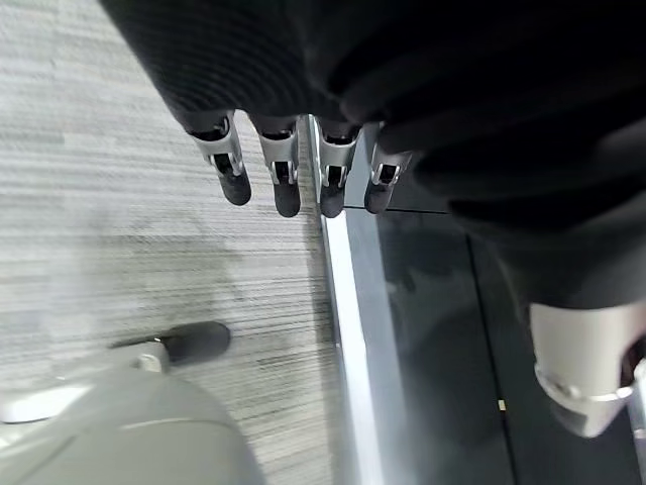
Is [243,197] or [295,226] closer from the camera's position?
[243,197]

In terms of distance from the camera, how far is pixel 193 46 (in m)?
0.060

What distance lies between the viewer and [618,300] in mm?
62

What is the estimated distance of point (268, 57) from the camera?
6.2 centimetres

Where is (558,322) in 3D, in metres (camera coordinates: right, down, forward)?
(0.051, 0.014, 0.071)

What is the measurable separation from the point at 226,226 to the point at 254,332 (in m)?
0.185

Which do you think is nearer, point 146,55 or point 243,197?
point 146,55

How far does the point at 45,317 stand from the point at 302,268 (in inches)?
14.77

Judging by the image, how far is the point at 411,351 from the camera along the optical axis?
49.1 cm

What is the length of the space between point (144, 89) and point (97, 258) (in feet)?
0.906

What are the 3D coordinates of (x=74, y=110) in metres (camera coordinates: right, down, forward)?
(-0.380, -0.223, 0.469)

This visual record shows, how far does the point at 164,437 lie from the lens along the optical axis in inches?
7.00

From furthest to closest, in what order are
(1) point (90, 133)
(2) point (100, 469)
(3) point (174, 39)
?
(1) point (90, 133)
(2) point (100, 469)
(3) point (174, 39)

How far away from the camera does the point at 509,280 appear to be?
0.076 metres

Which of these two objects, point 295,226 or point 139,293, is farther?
point 295,226

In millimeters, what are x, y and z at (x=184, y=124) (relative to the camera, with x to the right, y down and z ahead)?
(-45, -42, 99)

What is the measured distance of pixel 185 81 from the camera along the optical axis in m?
0.070

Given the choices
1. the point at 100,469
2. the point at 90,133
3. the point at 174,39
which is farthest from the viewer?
the point at 90,133

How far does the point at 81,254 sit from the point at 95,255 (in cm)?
1.7

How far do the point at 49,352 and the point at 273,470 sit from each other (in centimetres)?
37.4

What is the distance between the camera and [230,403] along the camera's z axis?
0.508 m

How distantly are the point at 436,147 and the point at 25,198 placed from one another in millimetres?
587

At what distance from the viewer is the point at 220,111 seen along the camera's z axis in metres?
0.089
